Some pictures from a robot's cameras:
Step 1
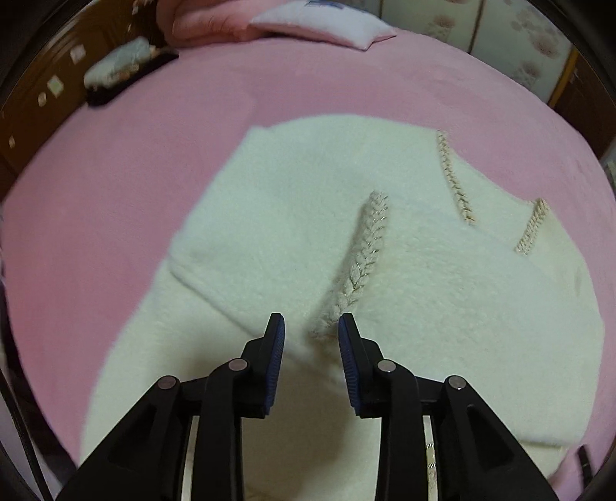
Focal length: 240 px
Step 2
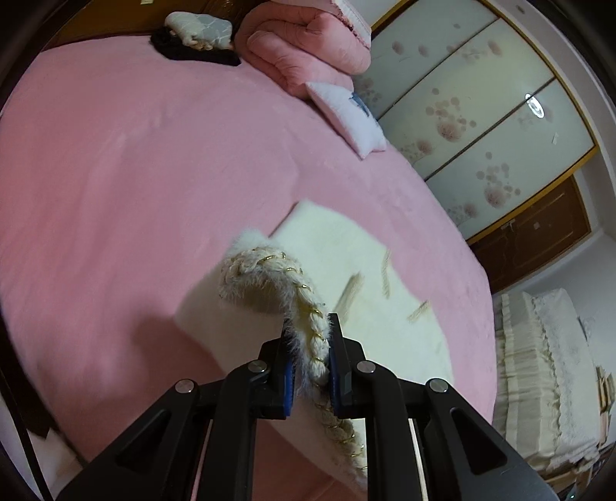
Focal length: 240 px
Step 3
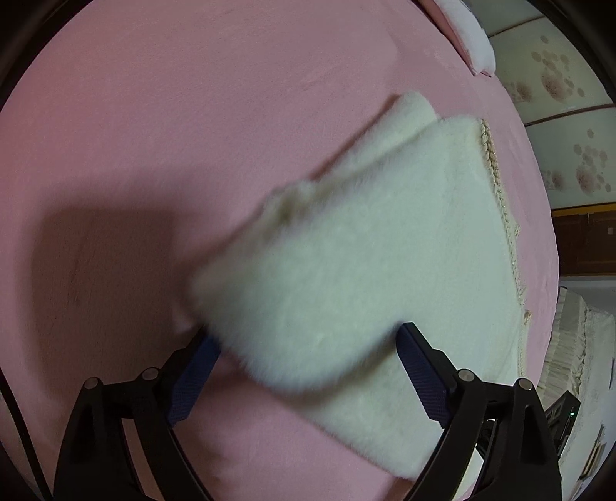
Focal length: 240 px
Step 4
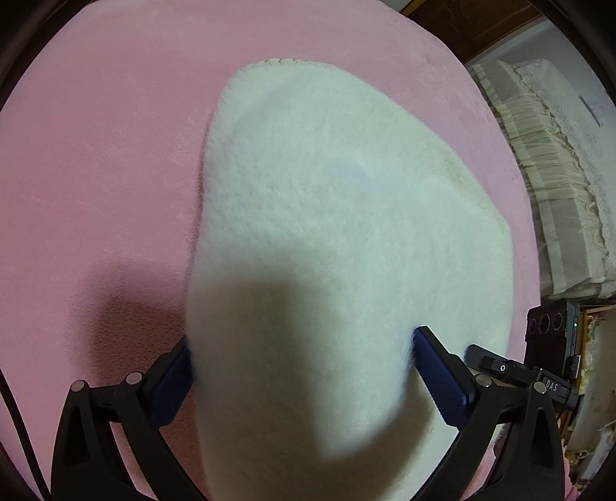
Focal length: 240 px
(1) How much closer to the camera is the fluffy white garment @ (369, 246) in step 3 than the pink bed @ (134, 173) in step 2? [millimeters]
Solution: 164 millimetres
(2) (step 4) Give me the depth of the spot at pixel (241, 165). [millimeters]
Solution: 111 millimetres
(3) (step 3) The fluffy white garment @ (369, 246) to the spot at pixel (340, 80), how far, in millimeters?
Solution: 110 millimetres
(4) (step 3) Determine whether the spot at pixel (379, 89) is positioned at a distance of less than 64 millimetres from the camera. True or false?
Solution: False
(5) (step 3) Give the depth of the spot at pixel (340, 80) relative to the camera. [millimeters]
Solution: 122 millimetres
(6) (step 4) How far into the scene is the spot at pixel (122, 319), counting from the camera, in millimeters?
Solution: 86 millimetres
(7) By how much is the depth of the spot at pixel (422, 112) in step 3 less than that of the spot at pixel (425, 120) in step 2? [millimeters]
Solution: 1398 millimetres
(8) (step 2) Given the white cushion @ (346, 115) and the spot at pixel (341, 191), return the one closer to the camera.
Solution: The spot at pixel (341, 191)
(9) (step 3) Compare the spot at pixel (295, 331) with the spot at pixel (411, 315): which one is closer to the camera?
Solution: The spot at pixel (295, 331)
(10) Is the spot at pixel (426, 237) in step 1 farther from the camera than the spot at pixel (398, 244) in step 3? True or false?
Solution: True
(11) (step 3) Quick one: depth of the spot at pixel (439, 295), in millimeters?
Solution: 144 millimetres
